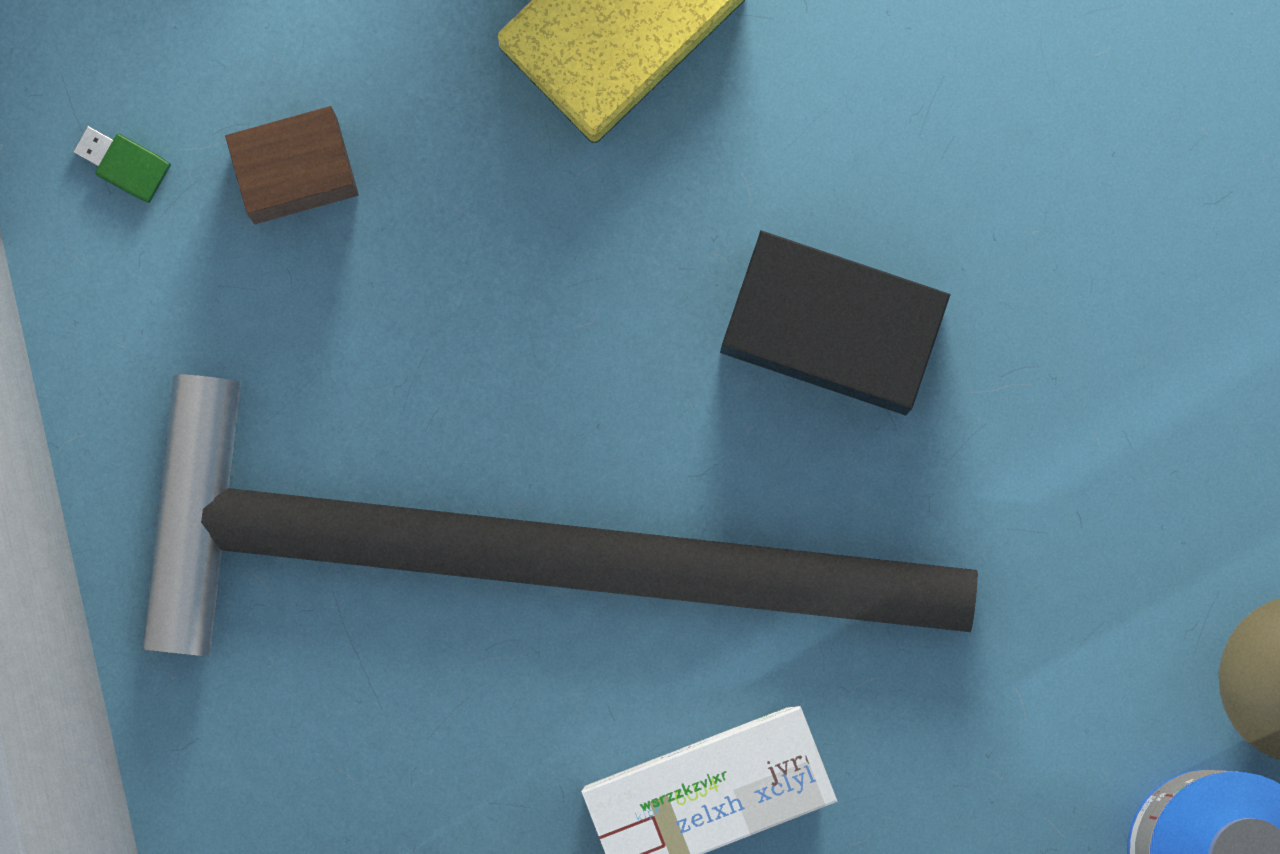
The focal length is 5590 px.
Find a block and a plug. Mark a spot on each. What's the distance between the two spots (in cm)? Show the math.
Block: pixel (291, 165), depth ≈ 219.6 cm
Plug: pixel (123, 163), depth ≈ 223.4 cm
Offset across the image ≈ 7.0 cm
Depth offset = 223.4 - 219.6 = 3.8 cm
Total distance = sqrt(offset across the image^2 + depth offset^2) = sqrt(7.0^2 + 3.8^2) = 8.0 cm
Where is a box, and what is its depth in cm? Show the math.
Pixel: (834, 323)
Edge pixels: (740, 291), (929, 355)
Apparent span = sqrt((929 - 740)^2 + (355 - 291)^2) = 200 px
Physical span ≈ 7.8 cm
Distance from the camera = focal length * physical span / apparent span = 5590 * 7.8 / 200 = 218.0 cm
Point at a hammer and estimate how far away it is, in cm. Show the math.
Pixel: (483, 547)
Edge pixels: (158, 511), (975, 604)
Apparent span = sqrt((975 - 158)^2 + (604 - 511)^2) = 822 px
Physical span ≈ 32.5 cm
Distance from the camera = focal length * physical span / apparent span = 5590 * 32.5 / 822 = 221.0 cm
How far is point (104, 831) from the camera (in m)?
2.11
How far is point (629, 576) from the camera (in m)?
2.21
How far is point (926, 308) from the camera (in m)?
2.19
